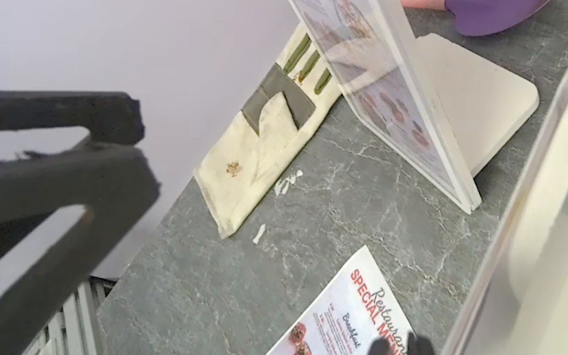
> Do you think pixel (414,88) or pixel (472,175) is closer to the camera?
Closer: pixel (414,88)
> Between pixel (489,320) and pixel (559,319), how much farther out is the latter?
The gap is 16.1 centimetres.
> Identify whichever of pixel (514,25) and pixel (104,55) lies farther from the camera.
That's pixel (104,55).
> i need the depth for pixel (428,159)
32.8 centimetres.
> How far is pixel (428,159) away from pixel (514,25)?
Just about 14.8 centimetres.
